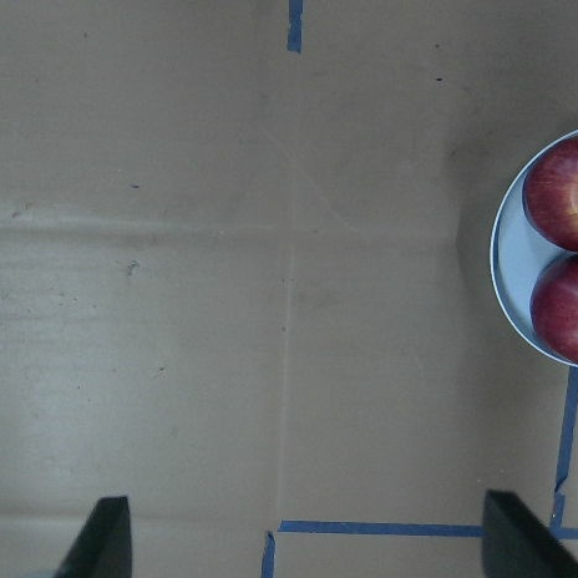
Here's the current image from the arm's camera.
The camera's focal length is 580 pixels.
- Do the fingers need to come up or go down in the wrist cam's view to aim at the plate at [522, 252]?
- up
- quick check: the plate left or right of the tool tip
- right
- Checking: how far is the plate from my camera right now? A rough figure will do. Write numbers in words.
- forty-three centimetres
